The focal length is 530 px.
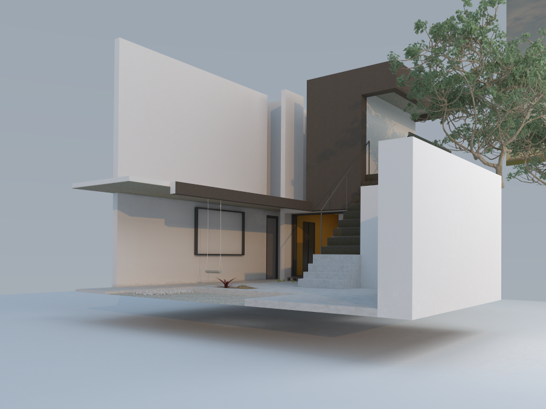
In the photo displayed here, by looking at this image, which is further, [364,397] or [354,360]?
[354,360]

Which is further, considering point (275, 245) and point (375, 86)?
point (275, 245)

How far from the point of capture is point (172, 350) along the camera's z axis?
7.90 m

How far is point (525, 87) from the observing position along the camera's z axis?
39.9 feet

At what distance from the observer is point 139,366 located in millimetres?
6755

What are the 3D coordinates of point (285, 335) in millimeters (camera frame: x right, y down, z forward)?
(227, 2382, 9572)

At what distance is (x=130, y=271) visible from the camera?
12.5 meters

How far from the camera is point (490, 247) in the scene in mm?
9552

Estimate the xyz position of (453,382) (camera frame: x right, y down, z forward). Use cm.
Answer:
(210, 206, 604)

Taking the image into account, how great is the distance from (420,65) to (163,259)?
24.4 feet

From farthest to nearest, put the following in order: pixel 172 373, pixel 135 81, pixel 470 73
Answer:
pixel 135 81 > pixel 470 73 > pixel 172 373

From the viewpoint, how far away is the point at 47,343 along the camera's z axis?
27.7 ft

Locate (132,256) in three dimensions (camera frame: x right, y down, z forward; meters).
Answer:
(-3.34, 1.24, 12.59)

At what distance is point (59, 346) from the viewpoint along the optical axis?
8177 mm

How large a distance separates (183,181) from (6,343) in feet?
21.7

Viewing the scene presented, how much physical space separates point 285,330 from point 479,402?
525 cm

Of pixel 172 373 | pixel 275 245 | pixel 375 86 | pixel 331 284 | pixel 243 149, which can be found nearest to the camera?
pixel 172 373

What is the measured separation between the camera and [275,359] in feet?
24.0

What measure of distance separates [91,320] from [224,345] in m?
4.49

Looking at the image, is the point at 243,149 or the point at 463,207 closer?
the point at 463,207

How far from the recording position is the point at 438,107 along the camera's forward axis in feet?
42.5

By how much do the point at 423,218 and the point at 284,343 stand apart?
3.17 metres

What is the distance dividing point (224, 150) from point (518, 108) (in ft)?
25.0
